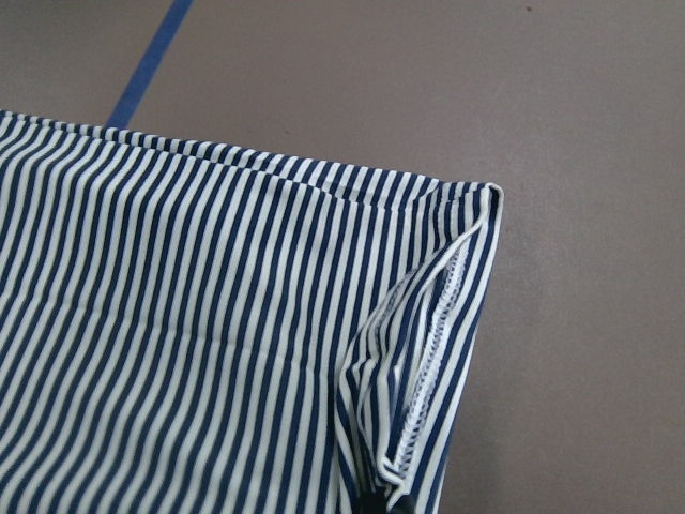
From the look of it, point (157, 155) is 21.9 cm from the camera.
The straight-line distance between point (310, 287) and point (64, 319) is 9.4 cm.
The distance from point (157, 155) to point (134, 247) is 4.6 cm.
In camera coordinates, point (134, 247) has a depth of 19.8 cm.
In camera coordinates, point (64, 319) has a depth of 18.8 cm.
The estimated depth of point (310, 287) from the camera is 19.5 cm.
